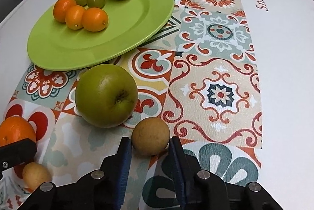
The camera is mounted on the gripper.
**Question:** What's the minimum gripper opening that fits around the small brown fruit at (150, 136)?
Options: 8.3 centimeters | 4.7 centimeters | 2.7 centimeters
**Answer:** 2.7 centimeters

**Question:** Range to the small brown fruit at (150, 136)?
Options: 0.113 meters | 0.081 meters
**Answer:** 0.113 meters

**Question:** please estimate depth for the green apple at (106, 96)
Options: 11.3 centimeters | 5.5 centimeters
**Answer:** 11.3 centimeters

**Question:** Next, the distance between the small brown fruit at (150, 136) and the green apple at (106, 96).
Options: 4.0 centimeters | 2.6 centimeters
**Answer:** 4.0 centimeters

